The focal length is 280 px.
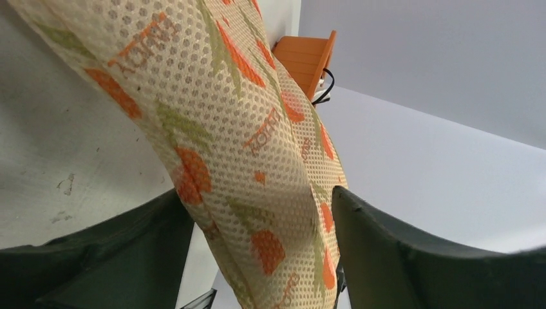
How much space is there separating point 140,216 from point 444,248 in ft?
0.300

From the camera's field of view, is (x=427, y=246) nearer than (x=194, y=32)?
Yes

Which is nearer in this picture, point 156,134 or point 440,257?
point 440,257

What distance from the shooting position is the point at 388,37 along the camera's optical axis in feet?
2.280

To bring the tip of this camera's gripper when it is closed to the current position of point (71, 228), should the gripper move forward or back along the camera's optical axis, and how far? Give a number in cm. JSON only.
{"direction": "forward", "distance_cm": 3.1}

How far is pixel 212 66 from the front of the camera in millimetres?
93

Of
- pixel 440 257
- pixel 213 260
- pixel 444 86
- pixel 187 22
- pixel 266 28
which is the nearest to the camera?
pixel 440 257

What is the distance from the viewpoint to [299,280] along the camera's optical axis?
134 mm

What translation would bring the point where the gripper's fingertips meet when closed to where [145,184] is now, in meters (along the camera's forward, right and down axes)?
(0.100, -0.109, 0.007)

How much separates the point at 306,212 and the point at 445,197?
862 mm

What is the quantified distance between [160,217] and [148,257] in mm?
15

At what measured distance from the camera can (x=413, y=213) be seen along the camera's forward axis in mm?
813

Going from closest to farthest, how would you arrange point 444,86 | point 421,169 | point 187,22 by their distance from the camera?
1. point 187,22
2. point 444,86
3. point 421,169

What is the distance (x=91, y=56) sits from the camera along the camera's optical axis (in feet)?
0.276

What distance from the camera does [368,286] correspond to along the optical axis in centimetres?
8.9

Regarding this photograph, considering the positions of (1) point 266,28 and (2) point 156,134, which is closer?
(2) point 156,134

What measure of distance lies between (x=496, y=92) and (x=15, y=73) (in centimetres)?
92.7

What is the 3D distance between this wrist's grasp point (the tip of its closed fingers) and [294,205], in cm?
3.2

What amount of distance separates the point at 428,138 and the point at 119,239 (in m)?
0.976

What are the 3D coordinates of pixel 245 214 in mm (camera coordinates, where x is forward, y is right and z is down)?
(110, -10, 22)

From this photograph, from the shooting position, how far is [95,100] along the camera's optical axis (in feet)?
0.541

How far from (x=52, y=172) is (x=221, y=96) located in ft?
0.399

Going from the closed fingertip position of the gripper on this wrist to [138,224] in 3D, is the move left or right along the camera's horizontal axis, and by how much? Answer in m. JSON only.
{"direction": "left", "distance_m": 0.037}

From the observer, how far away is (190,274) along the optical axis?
19.25 inches

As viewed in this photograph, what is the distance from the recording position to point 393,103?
91.9 cm

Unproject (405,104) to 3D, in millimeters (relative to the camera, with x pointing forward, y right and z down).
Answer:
(896, 435, -173)

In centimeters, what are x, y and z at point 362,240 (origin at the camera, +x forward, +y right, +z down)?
(9.5, 3.1, 2.8)
